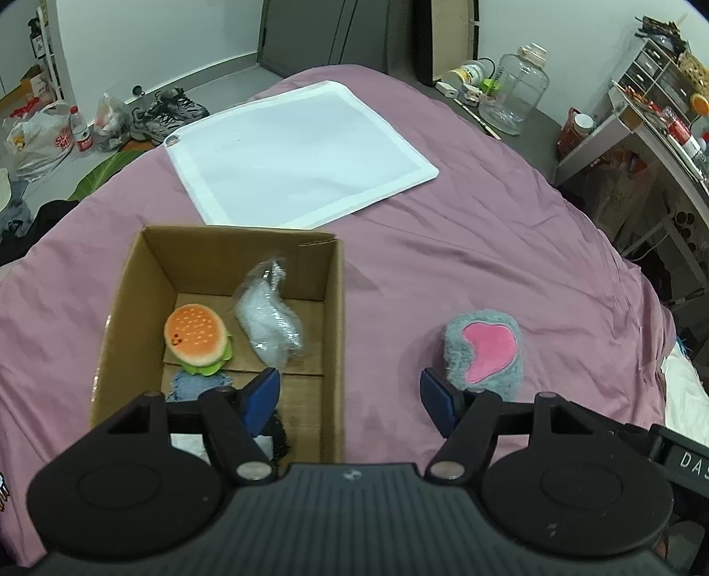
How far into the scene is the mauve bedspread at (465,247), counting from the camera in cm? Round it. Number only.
36

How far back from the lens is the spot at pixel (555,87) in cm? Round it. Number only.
70

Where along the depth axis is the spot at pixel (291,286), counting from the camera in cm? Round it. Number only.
27

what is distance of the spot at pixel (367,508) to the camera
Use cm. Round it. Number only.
5

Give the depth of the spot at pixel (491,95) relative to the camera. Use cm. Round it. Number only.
59

